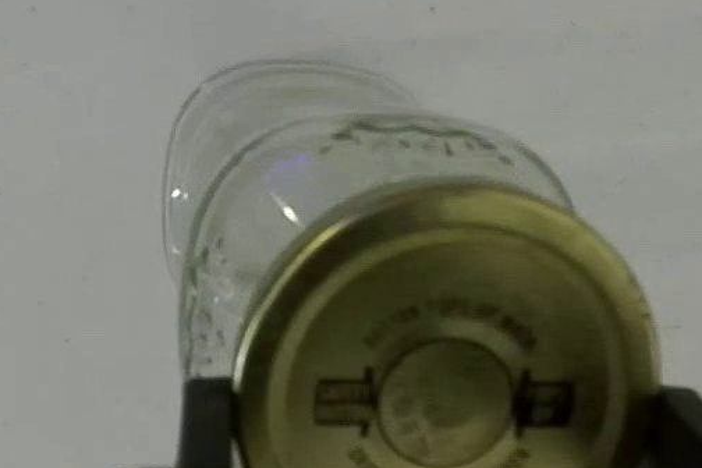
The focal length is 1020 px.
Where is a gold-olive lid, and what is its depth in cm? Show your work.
Location: (449, 336)
Edge pixels: (245, 325), (637, 446)
Apparent span = sqrt((637 - 245)^2 + (446 - 325)^2) = 410 px
Physical span: about 6.5 cm
Depth = focal length * physical span / apparent span = 1020 * 6.5 / 410 = 16.2 cm
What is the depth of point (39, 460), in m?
0.35
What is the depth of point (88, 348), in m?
0.34
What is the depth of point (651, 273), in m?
0.36
